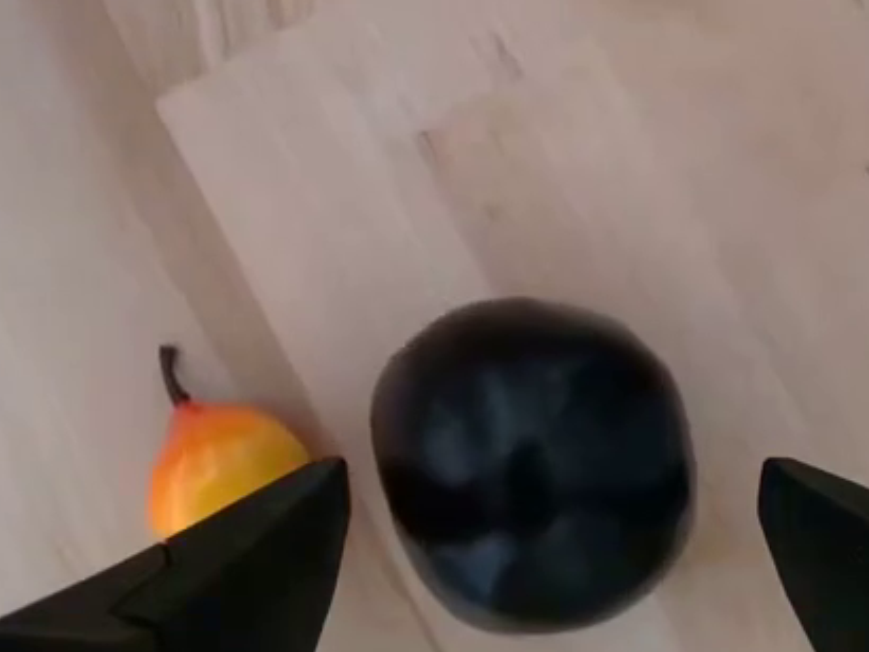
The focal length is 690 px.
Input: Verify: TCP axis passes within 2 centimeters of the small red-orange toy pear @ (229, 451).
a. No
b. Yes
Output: a
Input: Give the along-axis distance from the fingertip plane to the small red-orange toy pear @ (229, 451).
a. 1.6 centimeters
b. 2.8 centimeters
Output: a
